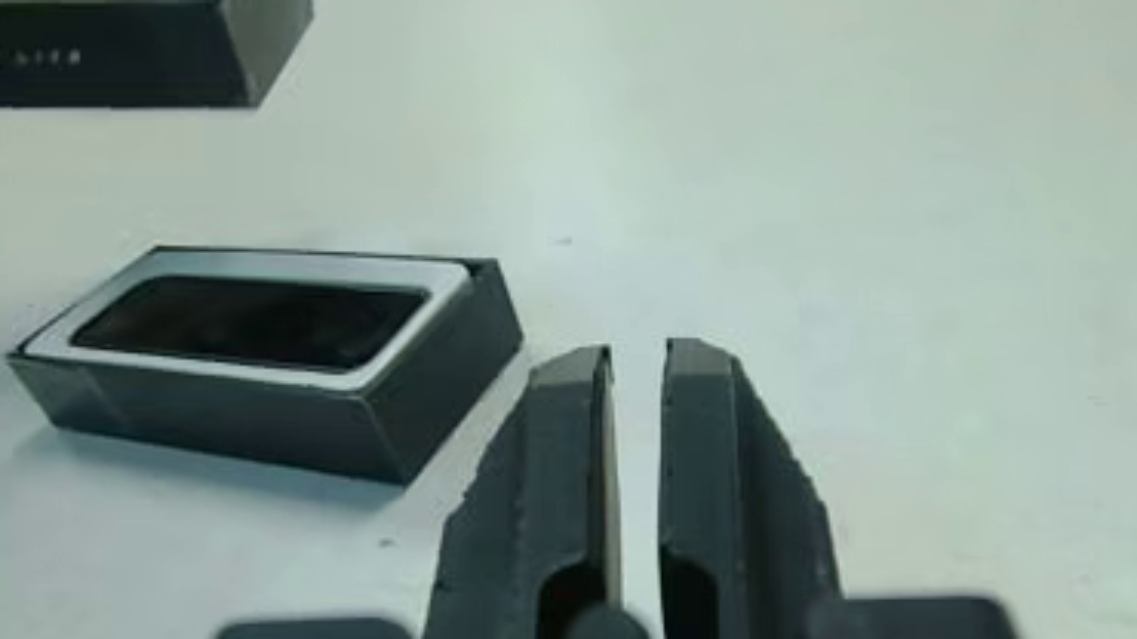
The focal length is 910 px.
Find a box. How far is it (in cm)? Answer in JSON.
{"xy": [265, 410], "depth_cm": 17.5}
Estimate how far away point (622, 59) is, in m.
0.351
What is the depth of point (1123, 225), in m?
0.192
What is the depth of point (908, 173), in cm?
23.1
